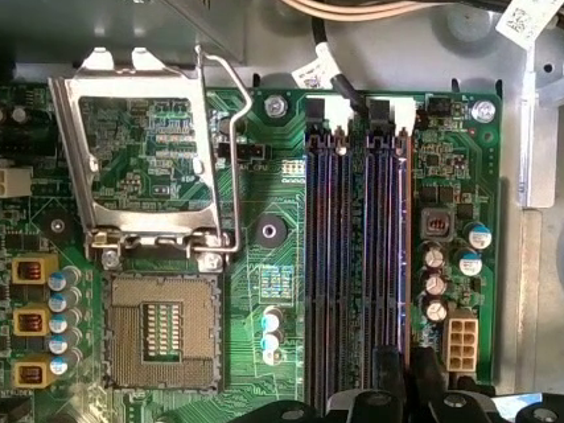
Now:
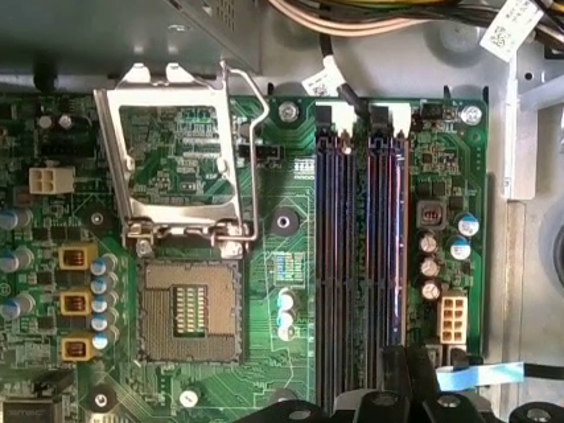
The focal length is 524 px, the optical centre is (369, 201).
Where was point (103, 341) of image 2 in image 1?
[62, 366]
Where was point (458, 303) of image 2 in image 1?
[468, 325]
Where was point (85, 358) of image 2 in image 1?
[41, 385]
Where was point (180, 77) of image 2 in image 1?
[148, 64]
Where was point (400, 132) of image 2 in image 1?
[403, 130]
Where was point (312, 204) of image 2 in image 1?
[302, 211]
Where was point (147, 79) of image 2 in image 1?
[110, 67]
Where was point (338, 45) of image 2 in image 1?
[333, 31]
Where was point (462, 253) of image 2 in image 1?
[472, 268]
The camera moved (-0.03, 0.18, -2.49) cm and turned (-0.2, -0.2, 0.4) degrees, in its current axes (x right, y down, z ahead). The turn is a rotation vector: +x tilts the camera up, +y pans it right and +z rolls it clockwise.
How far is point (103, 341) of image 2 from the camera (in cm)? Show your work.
Same point in image 1: (62, 366)
Lens distortion: small
Without the rotation = (62, 366) rotated by (0.2, 0.2, -0.4) degrees = (66, 366)
Disparity in x = 66 - 103 = -37 px
Pixels from centre = 66 - 369 = -303 px
Depth = (focal length × move right - pixels from centre × move ahead) / disparity = (524 × (-0.03) - (-303) × (-2.49)) / (-37) = (-15.72 - 754.47) / (-37) = -770.19 / (-37) = 20.8 cm
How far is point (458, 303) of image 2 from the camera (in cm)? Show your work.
Same point in image 1: (468, 325)
Lens distortion: small
Without the rotation = (468, 325) rotated by (0.2, 0.2, -0.4) degrees = (471, 322)
Disparity in y = 322 - 303 = 19 px
Pixels from centre = 322 - 201 = 121 px
Depth = (focal length × move down - pixels from centre × move ahead) / disparity = (524 × 0.18 - 121 × (-2.49)) / 19 = (94.32 - (-301.29)) / 19 = 395.61 / 19 = 20.8 cm
